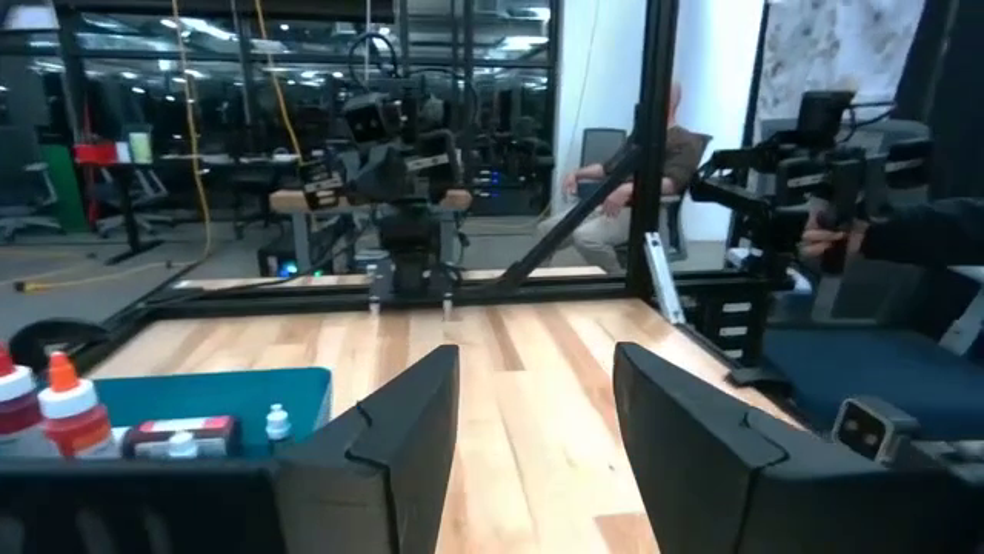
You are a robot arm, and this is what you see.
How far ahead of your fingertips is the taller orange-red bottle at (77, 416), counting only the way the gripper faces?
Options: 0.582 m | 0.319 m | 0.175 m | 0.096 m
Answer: 0.175 m
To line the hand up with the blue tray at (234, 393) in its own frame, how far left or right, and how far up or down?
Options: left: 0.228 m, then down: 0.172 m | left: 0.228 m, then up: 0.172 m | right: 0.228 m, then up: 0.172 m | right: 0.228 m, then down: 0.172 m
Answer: left: 0.228 m, then down: 0.172 m
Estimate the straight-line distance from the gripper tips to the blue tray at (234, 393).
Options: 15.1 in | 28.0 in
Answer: 15.1 in
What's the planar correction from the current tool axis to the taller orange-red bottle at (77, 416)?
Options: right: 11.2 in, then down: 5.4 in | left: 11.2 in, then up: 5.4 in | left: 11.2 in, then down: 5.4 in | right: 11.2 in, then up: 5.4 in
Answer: left: 11.2 in, then down: 5.4 in
